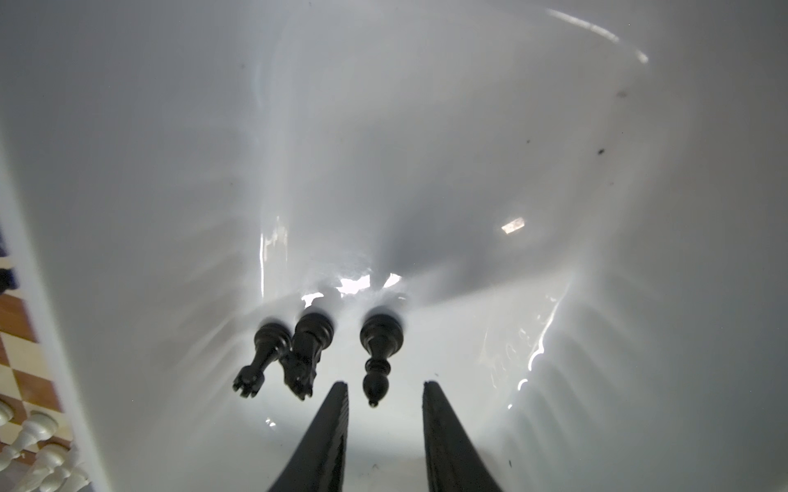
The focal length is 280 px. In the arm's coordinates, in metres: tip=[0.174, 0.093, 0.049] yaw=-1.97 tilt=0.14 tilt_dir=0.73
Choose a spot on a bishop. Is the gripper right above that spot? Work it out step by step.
Bishop: pixel (378, 349)
Where the gripper would land: (387, 356)
Error right in the image ≈ -0.004 m
Error up in the image ≈ -0.002 m
Image right, in the arm's axes = (cos(yaw), sin(yaw)) = (cos(-1.97), sin(-1.97)) = (-0.389, -0.921)
Image up, in the arm's axes = (-sin(yaw), cos(yaw)) = (0.921, -0.389)
Move = error right × image right + error up × image up = -0.004 × (-0.389, -0.921) + (-0.002) × (0.921, -0.389) = (0.000, 0.004) m
Target = tip + move = (0.174, 0.093) + (0.000, 0.004) = (0.174, 0.097) m
Length of the move = √(0.000² + 0.004²) = 0.004 m
Lined up (within 0.02 m)? 0.004 < 0.02, so yes
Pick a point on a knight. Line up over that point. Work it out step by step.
Knight: pixel (307, 349)
Where the gripper would land: (387, 356)
Error right in the image ≈ -0.034 m
Error up in the image ≈ -0.004 m
Image right, in the arm's axes = (cos(yaw), sin(yaw)) = (cos(-1.97), sin(-1.97)) = (-0.389, -0.921)
Image up, in the arm's axes = (-sin(yaw), cos(yaw)) = (0.921, -0.389)
Move = error right × image right + error up × image up = -0.034 × (-0.389, -0.921) + (-0.004) × (0.921, -0.389) = (0.010, 0.033) m
Target = tip + move = (0.174, 0.093) + (0.010, 0.033) = (0.184, 0.126) m
Length of the move = √(0.010² + 0.033²) = 0.034 m
Lined up to begin with (within 0.02 m)? 0.034 ≥ 0.02, so no
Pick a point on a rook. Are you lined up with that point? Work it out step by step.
Rook: pixel (264, 354)
Where the gripper would land: (387, 356)
Error right in the image ≈ -0.057 m
Error up in the image ≈ -0.012 m
Image right, in the arm's axes = (cos(yaw), sin(yaw)) = (cos(-1.97), sin(-1.97)) = (-0.389, -0.921)
Image up, in the arm's axes = (-sin(yaw), cos(yaw)) = (0.921, -0.389)
Move = error right × image right + error up × image up = -0.057 × (-0.389, -0.921) + (-0.012) × (0.921, -0.389) = (0.011, 0.057) m
Target = tip + move = (0.174, 0.093) + (0.011, 0.057) = (0.185, 0.150) m
Length of the move = √(0.011² + 0.057²) = 0.058 m
Lined up (within 0.02 m)? 0.058 ≥ 0.02, so no
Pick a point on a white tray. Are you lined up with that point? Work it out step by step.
White tray: pixel (426, 127)
Where the gripper would land: (387, 356)
Error right in the image ≈ 0.011 m
Error up in the image ≈ 0.079 m
Image right, in the arm's axes = (cos(yaw), sin(yaw)) = (cos(-1.97), sin(-1.97)) = (-0.389, -0.921)
Image up, in the arm's axes = (-sin(yaw), cos(yaw)) = (0.921, -0.389)
Move = error right × image right + error up × image up = 0.011 × (-0.389, -0.921) + 0.079 × (0.921, -0.389) = (0.068, -0.041) m
Target = tip + move = (0.174, 0.093) + (0.068, -0.041) = (0.242, 0.052) m
Length of the move = √(0.068² + (-0.041)²) = 0.079 m
Lined up (within 0.02 m)? 0.079 ≥ 0.02, so no
